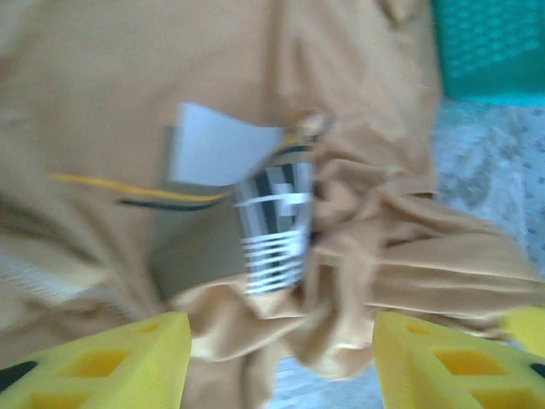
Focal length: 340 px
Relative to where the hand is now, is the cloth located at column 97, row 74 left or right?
left
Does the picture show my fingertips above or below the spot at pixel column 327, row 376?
The fingertips appear above the spot at pixel column 327, row 376 in the picture.
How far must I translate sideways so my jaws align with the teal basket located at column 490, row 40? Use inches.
Maybe 7.6 in to the right.
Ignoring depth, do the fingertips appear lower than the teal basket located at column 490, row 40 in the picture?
Yes.
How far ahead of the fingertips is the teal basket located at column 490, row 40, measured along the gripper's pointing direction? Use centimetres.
Something like 27.5 cm.
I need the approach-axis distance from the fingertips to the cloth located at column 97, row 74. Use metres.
About 0.090 m.
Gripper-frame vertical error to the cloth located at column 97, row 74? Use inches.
The gripper should go 2.4 in up.
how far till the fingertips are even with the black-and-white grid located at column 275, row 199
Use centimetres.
It's 6.6 cm.
